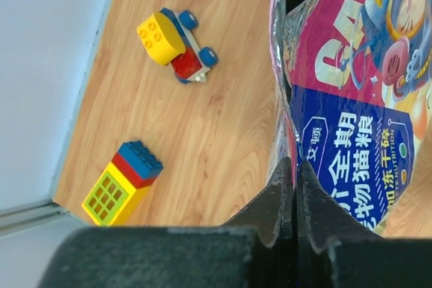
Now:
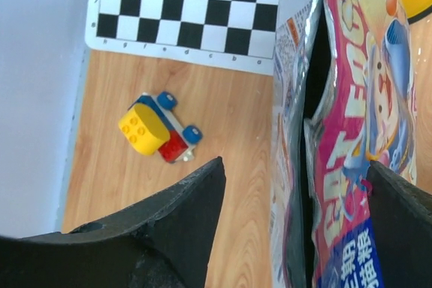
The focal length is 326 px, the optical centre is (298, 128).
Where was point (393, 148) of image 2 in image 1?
[414, 44]
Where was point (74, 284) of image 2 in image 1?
on the gripper
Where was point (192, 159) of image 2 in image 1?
[204, 83]
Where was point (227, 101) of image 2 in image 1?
[248, 27]
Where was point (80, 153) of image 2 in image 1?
[98, 66]
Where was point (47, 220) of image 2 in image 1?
[59, 128]
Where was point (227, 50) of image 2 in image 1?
out of view
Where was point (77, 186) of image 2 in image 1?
[91, 98]
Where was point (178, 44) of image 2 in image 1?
out of view
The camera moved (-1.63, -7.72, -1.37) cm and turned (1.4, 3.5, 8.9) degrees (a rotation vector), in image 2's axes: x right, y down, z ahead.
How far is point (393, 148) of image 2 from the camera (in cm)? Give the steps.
Same point in image 1: (414, 44)
Lens distortion: small
With the camera's turn undone = (414, 44) rotated by (-1.4, -3.5, -8.9) degrees = (378, 39)
Disparity in y = 39 - 148 = -109 px
Pixels from centre = 39 - 128 = -89 px
Depth = (focal length · move down - pixels from centre · move ahead) / disparity = (326 · (-7.72) - (-89) · (-1.37)) / (-109) = (-2516.72 - 121.93) / (-109) = -2638.65 / (-109) = 24.2 cm
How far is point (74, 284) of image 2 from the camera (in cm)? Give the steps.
Same point in image 1: it moves with the camera, so can't triangulate
Estimated depth ≈ 5.2 cm
